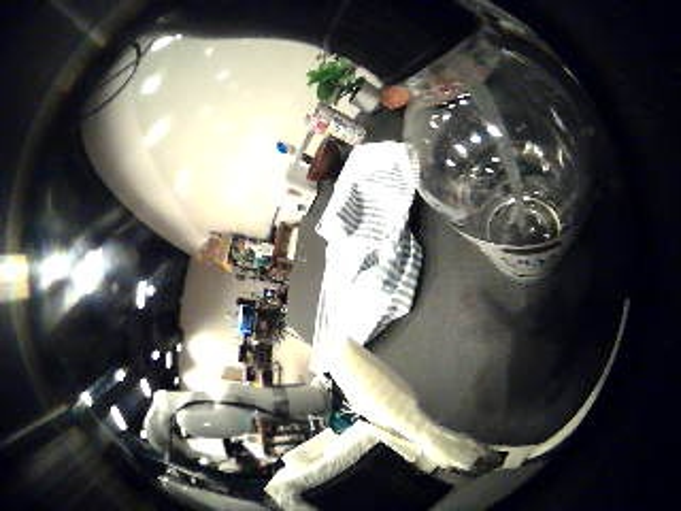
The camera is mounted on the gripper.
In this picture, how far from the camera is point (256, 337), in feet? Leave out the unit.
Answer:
13.3
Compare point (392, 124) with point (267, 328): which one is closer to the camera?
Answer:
point (392, 124)
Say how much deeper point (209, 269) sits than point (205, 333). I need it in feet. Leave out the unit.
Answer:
3.0
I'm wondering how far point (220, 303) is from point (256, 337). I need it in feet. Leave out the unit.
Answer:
7.1
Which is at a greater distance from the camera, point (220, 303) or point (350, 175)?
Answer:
point (220, 303)
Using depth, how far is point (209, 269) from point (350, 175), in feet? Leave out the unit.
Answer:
22.5
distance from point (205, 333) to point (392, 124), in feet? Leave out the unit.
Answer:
22.7
